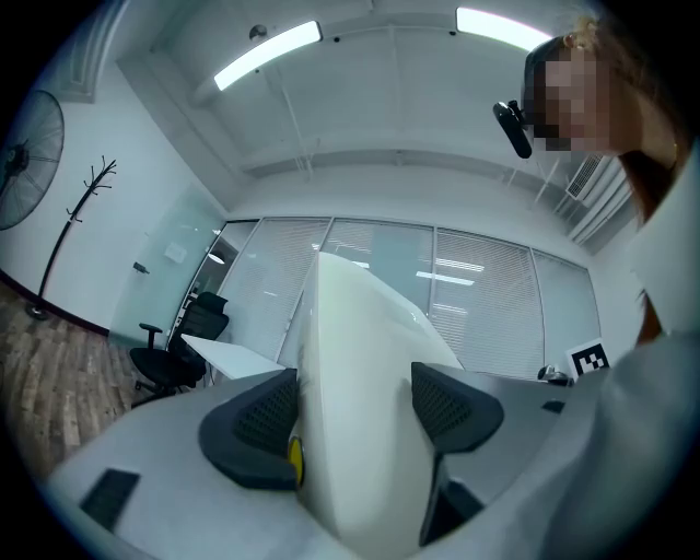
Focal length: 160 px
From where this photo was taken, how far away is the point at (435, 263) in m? roughly 1.29m
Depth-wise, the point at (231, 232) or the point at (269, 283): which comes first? the point at (269, 283)
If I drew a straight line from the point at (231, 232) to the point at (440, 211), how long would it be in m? roughly 2.78m
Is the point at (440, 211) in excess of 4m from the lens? no
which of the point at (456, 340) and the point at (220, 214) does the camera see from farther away the point at (220, 214)
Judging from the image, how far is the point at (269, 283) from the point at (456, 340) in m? roughly 1.67m
